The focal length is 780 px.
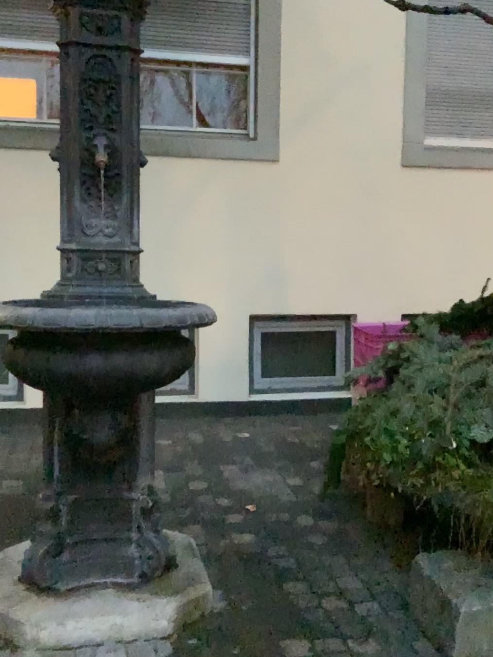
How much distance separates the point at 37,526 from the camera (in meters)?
2.56

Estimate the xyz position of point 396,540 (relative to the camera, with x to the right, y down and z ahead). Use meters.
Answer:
(0.60, 0.85, 3.12)

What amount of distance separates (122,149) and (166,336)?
0.73m

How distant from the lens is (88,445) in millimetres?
2288

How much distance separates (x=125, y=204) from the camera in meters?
2.55

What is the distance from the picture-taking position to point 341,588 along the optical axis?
2757 mm

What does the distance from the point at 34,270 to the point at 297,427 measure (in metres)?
1.91

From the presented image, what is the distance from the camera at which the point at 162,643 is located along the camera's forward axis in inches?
92.7

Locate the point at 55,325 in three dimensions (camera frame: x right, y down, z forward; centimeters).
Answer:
(-49, -1, 203)

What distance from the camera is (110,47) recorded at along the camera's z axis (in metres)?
2.50

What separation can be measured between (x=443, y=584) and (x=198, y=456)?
2.02 meters

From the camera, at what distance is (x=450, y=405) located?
2.78 metres

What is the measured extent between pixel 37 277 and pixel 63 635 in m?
2.92

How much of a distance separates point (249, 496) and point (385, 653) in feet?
4.49

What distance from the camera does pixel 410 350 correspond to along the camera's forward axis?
129 inches

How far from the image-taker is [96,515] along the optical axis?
2584 millimetres

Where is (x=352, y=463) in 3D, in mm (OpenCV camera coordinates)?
(440, 563, 3243)
